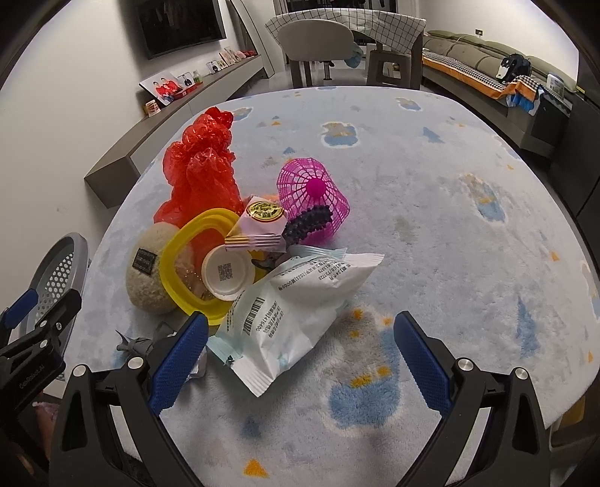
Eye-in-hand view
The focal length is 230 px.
estimated depth of the pale blue fluffy table cover at (484, 259) - 6 inches
the white snack packet at (282, 315) real width - 2 inches
further back: the white cup lid at (228, 271) or the white snack packet at (282, 315) - the white cup lid
depth reading for the pink cake packet at (261, 224) - 4 inches
